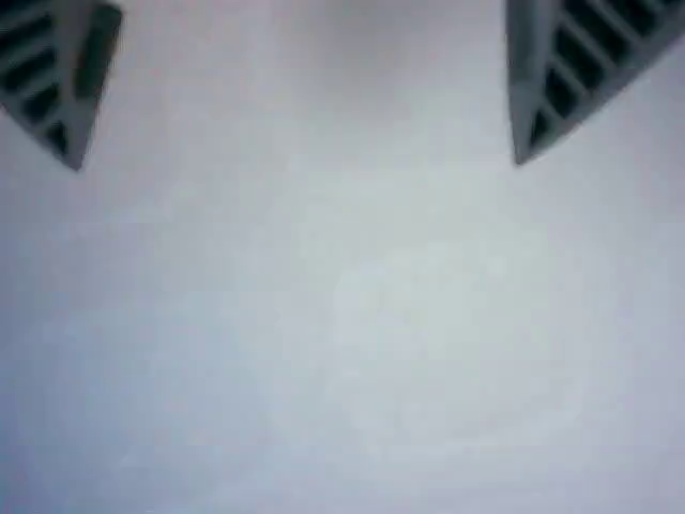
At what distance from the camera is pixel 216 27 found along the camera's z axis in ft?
0.93

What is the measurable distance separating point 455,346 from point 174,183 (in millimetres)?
176

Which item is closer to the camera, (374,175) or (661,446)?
(661,446)

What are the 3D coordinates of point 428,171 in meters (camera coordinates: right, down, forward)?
(0.043, -0.043, 0.242)

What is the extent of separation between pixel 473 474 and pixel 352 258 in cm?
10.2

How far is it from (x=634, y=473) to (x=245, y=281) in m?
0.17

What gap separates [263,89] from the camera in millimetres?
276

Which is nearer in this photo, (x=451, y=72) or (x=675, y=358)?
(x=675, y=358)

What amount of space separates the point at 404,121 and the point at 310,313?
0.392 ft

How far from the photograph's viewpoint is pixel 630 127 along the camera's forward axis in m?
0.24

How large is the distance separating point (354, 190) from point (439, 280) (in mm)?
67

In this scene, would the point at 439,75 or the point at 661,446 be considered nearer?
the point at 661,446

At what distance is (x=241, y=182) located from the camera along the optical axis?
261mm

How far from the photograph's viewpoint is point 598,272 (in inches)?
7.78

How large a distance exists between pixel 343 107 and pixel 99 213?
5.78 inches

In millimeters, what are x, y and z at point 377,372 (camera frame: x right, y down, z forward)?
(14, 45, 191)

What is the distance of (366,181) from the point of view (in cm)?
24.6

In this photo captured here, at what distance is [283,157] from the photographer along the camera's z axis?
26.2 cm

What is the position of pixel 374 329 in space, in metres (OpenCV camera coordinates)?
(0.013, 0.030, 0.201)

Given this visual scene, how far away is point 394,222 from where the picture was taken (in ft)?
0.75

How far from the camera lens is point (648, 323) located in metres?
0.18
